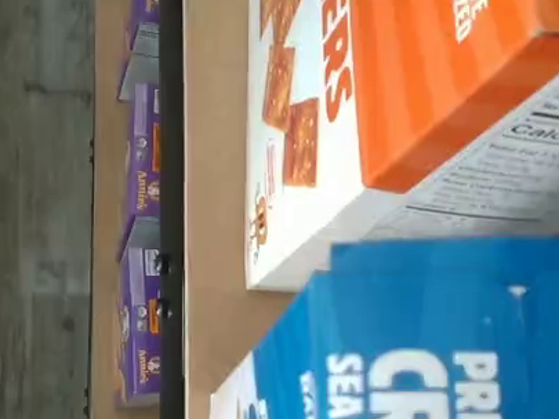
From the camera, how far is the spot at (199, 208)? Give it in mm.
Around 335 millimetres.
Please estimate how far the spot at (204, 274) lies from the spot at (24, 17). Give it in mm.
Around 880 millimetres.
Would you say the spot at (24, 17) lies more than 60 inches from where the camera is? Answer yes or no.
No.
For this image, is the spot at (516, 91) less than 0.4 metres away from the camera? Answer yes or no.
Yes.
